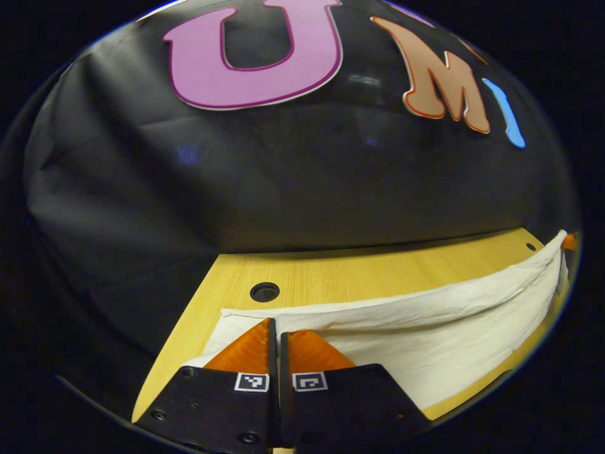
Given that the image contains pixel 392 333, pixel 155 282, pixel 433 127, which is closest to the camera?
pixel 392 333

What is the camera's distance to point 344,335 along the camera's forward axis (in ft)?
0.563

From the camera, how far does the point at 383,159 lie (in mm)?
286

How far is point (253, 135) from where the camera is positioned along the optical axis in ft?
0.826

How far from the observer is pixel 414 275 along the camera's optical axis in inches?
13.88

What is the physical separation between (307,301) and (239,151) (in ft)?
0.921

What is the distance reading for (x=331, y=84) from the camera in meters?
0.205

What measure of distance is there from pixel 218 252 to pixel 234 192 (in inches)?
6.82

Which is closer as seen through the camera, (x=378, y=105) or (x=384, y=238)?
(x=378, y=105)

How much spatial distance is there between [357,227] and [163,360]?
406 millimetres

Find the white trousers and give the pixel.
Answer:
(443, 328)

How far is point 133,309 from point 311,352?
1.609 feet

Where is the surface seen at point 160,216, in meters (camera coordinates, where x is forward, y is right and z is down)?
(0.315, -0.269, -0.024)

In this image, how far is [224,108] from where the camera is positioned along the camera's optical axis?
0.709ft

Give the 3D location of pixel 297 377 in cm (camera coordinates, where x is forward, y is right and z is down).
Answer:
(6.9, 0.1, 8.0)

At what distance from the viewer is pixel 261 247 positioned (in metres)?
0.391

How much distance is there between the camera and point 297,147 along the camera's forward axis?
0.270m
